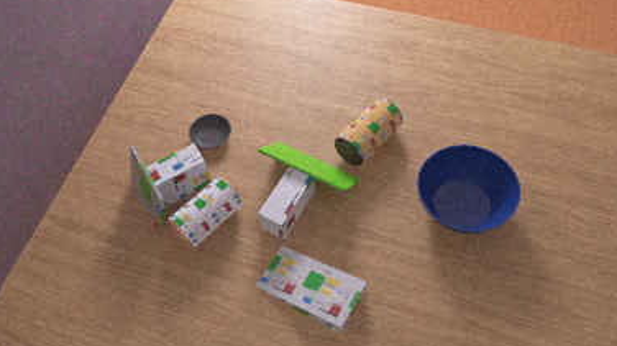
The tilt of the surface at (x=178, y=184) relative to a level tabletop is 89°.
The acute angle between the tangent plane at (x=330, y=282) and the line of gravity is 78°.
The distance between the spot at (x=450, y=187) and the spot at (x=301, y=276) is 31 cm.
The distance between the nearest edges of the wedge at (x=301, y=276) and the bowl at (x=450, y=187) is 15 cm.
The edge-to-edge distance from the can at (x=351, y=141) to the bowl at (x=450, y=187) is 9 cm.
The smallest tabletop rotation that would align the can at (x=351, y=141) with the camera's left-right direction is 48°.
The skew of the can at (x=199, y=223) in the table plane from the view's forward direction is 47°.
